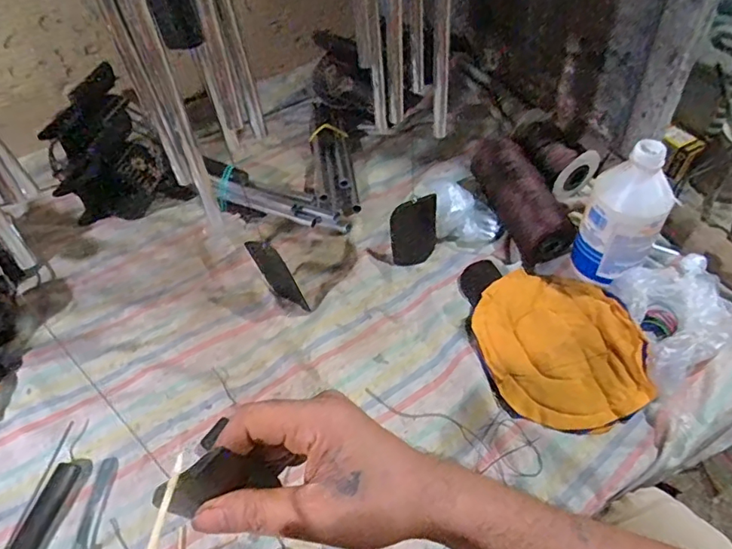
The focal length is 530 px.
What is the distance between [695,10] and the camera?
0.481 m

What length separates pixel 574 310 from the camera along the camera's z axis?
53.3 cm

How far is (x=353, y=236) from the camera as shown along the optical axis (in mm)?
614

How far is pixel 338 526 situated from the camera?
0.881 feet

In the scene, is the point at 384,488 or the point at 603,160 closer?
the point at 384,488

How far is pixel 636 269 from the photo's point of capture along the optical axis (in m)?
0.515

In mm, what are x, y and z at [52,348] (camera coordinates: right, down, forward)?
(-320, 76, 559)

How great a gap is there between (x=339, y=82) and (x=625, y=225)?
0.451 m

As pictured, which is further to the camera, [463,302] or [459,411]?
[463,302]

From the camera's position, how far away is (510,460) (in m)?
0.434

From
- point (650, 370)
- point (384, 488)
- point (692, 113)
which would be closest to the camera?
point (384, 488)

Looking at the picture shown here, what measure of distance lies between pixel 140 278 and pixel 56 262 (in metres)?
0.106

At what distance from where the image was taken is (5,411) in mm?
506

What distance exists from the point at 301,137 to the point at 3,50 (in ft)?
1.236

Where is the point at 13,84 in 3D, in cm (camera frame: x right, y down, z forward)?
(-45.2, -24.5, 70.5)

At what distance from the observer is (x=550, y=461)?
441 mm

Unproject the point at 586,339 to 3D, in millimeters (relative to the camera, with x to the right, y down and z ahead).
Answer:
(215, 64, 512)

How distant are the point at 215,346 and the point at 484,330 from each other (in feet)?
0.875

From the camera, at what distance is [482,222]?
0.613 m

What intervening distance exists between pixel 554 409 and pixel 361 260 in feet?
0.811

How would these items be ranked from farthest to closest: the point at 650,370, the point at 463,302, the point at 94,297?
1. the point at 94,297
2. the point at 463,302
3. the point at 650,370

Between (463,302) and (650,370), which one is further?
(463,302)

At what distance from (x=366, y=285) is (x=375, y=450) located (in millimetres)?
303
